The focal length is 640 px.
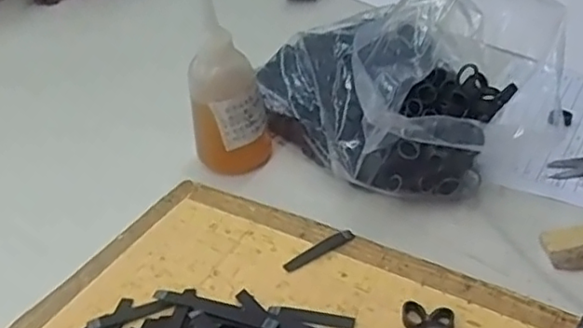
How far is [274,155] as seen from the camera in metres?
0.60

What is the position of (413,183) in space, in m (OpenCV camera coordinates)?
(0.098, 0.015, 0.500)

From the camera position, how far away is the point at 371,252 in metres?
0.46

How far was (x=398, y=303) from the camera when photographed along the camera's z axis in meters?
0.42

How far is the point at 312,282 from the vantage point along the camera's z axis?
1.456ft

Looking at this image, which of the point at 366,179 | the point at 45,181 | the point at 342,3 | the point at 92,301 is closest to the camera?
the point at 92,301

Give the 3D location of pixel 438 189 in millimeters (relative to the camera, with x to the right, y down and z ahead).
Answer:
(117, 21, 499)

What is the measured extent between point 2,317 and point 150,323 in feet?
0.41

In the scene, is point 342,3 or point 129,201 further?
point 342,3

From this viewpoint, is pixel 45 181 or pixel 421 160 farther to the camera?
pixel 45 181

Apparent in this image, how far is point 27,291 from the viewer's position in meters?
0.49

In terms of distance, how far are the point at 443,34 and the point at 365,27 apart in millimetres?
73

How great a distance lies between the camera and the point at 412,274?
439 millimetres

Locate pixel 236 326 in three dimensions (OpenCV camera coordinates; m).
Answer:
(-0.036, 0.107, 0.414)

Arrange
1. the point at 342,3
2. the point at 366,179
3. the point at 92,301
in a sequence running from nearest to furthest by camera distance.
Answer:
the point at 92,301
the point at 366,179
the point at 342,3

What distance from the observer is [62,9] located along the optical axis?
2.879 ft

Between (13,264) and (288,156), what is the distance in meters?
0.24

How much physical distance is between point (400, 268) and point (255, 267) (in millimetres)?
105

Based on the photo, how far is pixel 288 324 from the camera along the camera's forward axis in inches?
16.20

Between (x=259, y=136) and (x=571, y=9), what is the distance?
0.47 m

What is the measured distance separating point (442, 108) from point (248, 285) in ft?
0.72

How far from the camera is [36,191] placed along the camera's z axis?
57.9 centimetres
